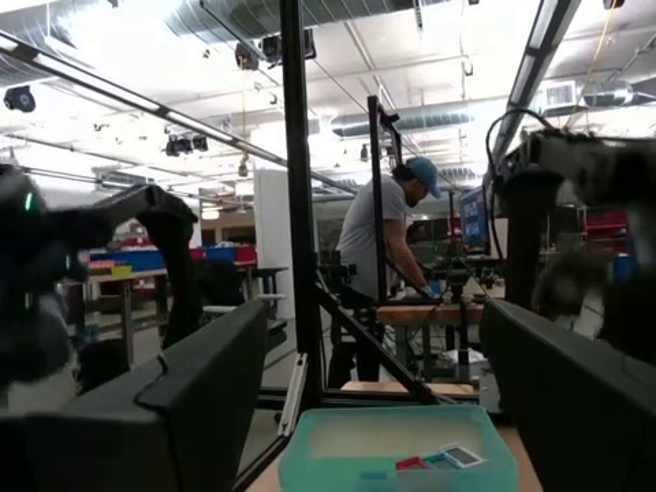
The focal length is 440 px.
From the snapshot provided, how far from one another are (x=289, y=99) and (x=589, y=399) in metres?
0.79

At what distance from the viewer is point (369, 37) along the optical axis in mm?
3848

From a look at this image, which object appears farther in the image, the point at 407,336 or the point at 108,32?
the point at 108,32

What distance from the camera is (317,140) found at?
5.51 meters

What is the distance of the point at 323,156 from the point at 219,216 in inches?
62.05

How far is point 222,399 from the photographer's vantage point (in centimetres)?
7.6

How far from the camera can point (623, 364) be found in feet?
0.23

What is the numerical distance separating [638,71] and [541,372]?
584.9 cm

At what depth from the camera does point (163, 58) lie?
11.428 ft

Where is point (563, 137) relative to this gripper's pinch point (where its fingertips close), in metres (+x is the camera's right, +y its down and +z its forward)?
(0.269, -0.148, 0.411)

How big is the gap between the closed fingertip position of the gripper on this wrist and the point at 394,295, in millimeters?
2262

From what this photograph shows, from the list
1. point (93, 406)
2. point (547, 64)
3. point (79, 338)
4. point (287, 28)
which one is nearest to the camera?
point (93, 406)

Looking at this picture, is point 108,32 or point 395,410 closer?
point 395,410

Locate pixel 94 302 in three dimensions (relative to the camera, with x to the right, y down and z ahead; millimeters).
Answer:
(-1905, 463, 3665)

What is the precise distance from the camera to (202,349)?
77 millimetres

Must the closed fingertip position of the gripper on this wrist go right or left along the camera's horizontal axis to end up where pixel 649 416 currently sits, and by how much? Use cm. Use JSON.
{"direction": "right", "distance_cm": 2.9}

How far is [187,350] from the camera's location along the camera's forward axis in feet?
0.25

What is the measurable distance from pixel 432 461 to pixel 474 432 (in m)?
0.09

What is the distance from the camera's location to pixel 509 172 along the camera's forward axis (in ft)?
2.06

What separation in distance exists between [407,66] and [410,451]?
14.335ft

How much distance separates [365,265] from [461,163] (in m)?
3.75

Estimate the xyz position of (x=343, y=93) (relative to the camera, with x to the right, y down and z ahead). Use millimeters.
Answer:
(179, -1710, 4962)

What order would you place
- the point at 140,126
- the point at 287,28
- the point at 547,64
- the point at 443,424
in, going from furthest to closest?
the point at 140,126, the point at 547,64, the point at 287,28, the point at 443,424

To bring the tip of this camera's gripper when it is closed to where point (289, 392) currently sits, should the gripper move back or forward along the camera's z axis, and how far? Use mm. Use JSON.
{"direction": "forward", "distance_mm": 656}

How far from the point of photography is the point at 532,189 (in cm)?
61.2

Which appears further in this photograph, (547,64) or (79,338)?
(79,338)

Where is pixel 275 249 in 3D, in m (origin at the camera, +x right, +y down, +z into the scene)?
(-0.698, 0.043, 5.956)
